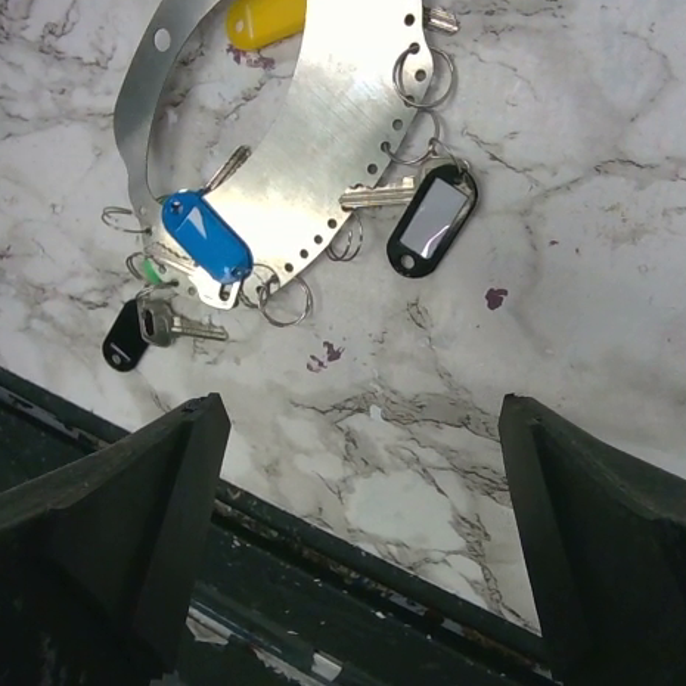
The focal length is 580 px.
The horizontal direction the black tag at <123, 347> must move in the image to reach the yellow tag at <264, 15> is right.
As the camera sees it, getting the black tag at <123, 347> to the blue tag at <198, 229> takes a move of 5.7 cm right, 5.4 cm up and 5.2 cm back.
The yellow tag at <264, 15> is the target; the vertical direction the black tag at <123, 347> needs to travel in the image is up.
